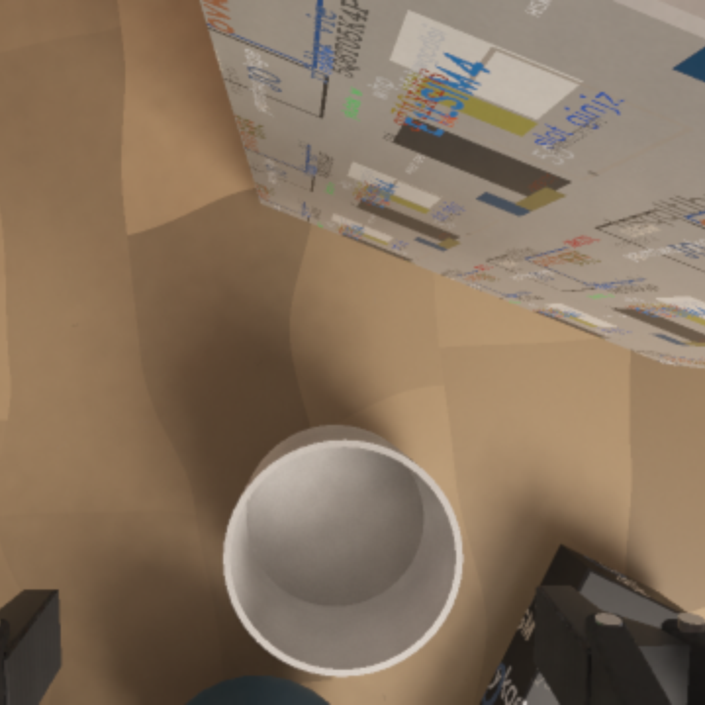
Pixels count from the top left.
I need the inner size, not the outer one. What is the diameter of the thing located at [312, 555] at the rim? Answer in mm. 61
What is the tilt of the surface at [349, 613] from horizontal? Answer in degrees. 85
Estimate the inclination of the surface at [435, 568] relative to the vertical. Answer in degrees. 3
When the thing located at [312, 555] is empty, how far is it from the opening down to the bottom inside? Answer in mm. 40
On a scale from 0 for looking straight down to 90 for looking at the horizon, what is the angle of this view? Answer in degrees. 5
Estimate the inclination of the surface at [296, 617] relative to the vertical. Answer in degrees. 3
